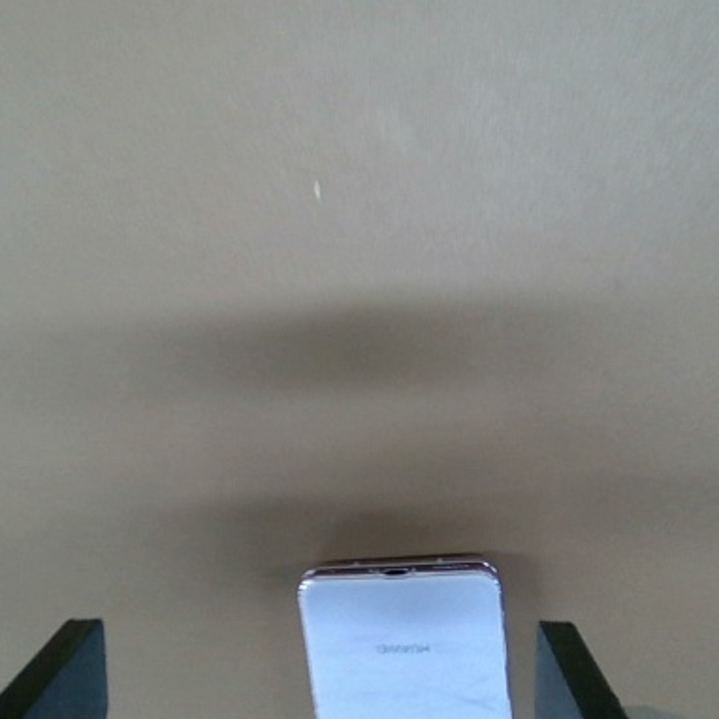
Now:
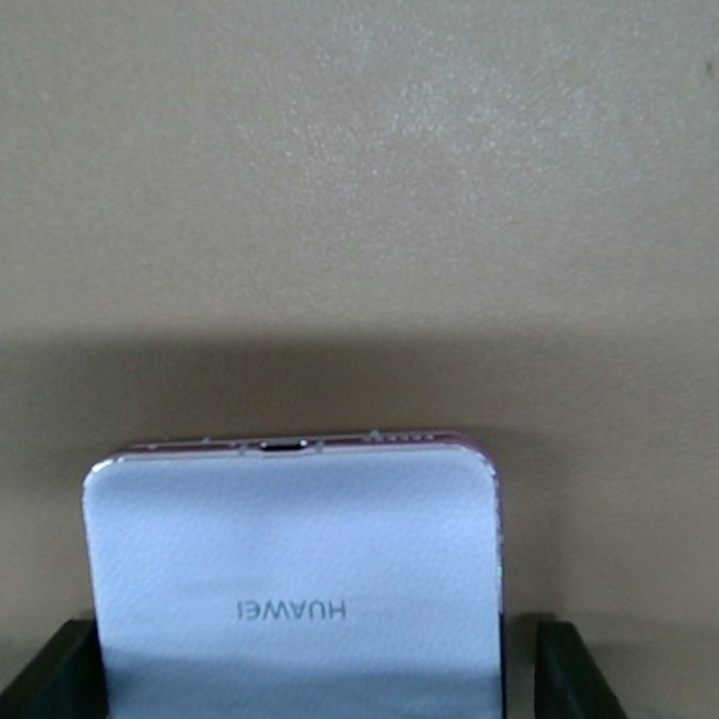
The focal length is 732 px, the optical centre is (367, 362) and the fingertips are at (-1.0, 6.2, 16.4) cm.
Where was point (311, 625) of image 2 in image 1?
[413, 656]
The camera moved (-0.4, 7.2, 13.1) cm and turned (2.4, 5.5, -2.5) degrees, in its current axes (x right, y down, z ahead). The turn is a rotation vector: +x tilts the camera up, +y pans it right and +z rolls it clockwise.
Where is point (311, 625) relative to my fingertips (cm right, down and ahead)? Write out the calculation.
Same point in image 1: (413, 656)
Lens distortion: too large to triangulate
Depth ≈ 12.8 cm
Right of the camera = (x − centre x) × depth ÷ focal length = (311 − 367) × 12.8 ÷ 732 = -1.0 cm
Down from the camera = (y − centre y) × depth ÷ focal length = (625 − 362) × 12.8 ÷ 732 = 4.6 cm
Offset = (right, down, depth) − fingertips = (-1.0, 4.6, 12.8) − (-1.0, 6.2, 16.4) = (0.0, -1.6, -3.6) cm
Between the fingers? no
